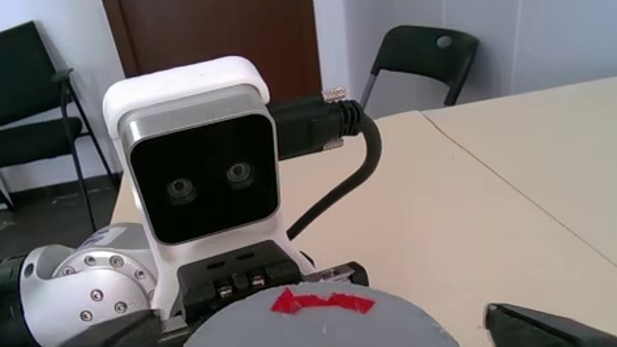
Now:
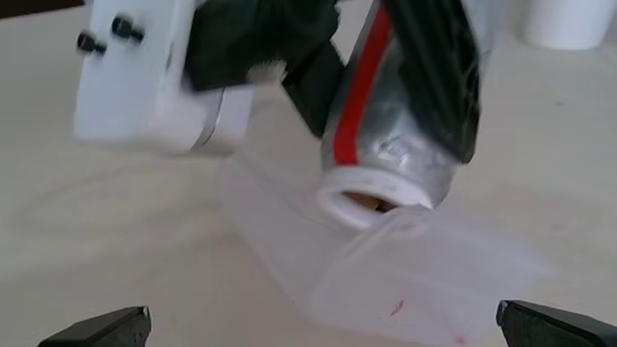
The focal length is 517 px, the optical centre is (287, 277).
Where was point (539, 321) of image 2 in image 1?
on the gripper
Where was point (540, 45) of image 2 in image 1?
out of view
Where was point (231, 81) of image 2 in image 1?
moved
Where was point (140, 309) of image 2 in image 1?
on the gripper
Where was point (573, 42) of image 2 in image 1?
out of view
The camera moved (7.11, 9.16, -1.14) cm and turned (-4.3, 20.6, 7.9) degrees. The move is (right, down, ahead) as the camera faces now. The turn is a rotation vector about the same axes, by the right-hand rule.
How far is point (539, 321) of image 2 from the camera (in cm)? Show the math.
Match in image 1: it moves with the camera, so can't triangulate
Depth: about 8.8 cm
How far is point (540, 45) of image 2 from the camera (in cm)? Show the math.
Match in image 1: out of view, so can't triangulate
Depth: about 53.3 cm
